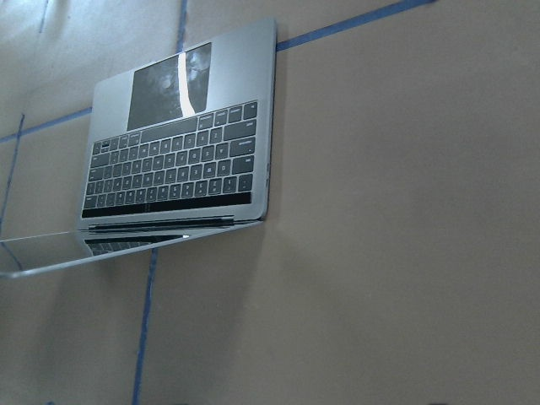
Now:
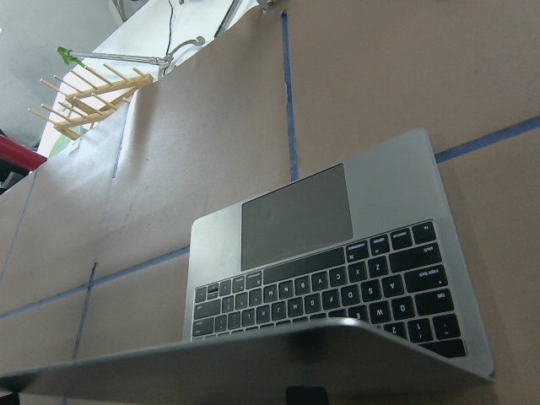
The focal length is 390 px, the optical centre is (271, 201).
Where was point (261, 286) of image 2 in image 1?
[138, 144]
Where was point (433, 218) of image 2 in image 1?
[258, 99]
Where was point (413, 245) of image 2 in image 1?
[241, 120]
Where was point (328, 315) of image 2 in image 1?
[178, 170]
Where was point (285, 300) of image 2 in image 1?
[152, 157]
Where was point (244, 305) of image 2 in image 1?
[125, 158]
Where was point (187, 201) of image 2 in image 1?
[97, 63]
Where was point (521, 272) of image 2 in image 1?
[302, 147]
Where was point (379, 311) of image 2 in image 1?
[209, 169]
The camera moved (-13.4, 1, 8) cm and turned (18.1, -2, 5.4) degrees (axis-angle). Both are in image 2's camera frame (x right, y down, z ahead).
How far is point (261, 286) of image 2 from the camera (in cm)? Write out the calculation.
Same point in image 1: (138, 144)
Lens distortion: small
Without the rotation = (138, 144) rotated by (-18.1, 2, -5.4) degrees = (153, 280)
Disparity in x = 153 − 261 = -108 px
Pixels from centre = 153 − 271 = -118 px
Depth = (focal length × move right − pixels from centre × move ahead) ÷ disparity = (390 × (-13.4) − (-118) × 8) ÷ (-108) = (-5226 − (-944)) ÷ (-108) = -4282 ÷ (-108) = 39.6 cm
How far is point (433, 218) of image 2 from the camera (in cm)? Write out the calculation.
Same point in image 1: (258, 99)
Lens distortion: small
Without the rotation = (258, 99) rotated by (-18.1, 2, -5.4) degrees = (268, 225)
Disparity in x = 268 − 433 = -165 px
Pixels from centre = 268 − 271 = -3 px
Depth = (focal length × move right − pixels from centre × move ahead) ÷ disparity = (390 × (-13.4) − (-3) × 8) ÷ (-165) = (-5226 − (-24)) ÷ (-165) = -5202 ÷ (-165) = 31.5 cm
